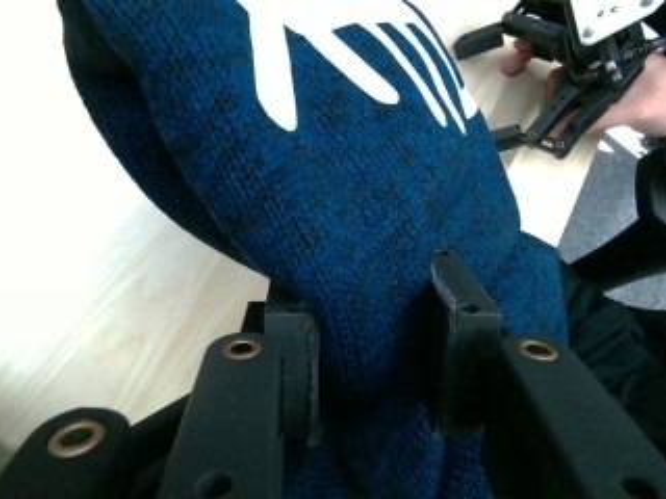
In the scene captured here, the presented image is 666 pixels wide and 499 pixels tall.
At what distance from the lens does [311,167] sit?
8.1cm

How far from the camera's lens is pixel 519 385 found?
0.212 ft

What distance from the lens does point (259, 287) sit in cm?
31.0

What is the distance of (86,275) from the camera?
280 millimetres

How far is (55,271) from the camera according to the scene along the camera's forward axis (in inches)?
10.85

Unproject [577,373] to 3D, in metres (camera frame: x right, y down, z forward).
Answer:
(0.036, 0.018, 0.067)

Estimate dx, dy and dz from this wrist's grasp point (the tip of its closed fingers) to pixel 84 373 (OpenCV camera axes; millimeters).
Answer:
(-158, 67, 155)

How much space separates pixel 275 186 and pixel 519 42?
1.252 ft

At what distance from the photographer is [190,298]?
0.295m

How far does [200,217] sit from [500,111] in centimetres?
38.0

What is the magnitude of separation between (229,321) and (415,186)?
9.00 inches

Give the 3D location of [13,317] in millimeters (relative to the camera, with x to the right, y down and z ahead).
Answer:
(-191, 40, 264)

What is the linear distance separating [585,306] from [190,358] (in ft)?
1.344

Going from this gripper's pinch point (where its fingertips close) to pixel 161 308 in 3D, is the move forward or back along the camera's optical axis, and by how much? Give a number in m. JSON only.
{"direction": "forward", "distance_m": 0.175}

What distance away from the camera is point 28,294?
0.882 ft

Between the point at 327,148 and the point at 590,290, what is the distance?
19.72 inches

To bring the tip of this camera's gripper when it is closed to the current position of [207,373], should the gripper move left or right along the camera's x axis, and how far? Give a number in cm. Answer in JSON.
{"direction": "left", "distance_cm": 2.5}

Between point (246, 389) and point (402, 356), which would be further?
point (402, 356)

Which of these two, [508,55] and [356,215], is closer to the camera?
[356,215]

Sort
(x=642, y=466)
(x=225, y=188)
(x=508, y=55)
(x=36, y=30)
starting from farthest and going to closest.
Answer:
(x=508, y=55), (x=36, y=30), (x=225, y=188), (x=642, y=466)

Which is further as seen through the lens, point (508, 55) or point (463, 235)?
point (508, 55)

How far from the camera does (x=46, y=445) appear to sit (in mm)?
53

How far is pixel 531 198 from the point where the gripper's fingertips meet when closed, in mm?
327

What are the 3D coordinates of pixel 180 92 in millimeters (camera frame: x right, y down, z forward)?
(-24, -25, 71)

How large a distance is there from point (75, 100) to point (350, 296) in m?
0.304

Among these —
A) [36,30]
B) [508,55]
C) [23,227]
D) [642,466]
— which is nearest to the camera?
[642,466]

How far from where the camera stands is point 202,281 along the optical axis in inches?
11.81
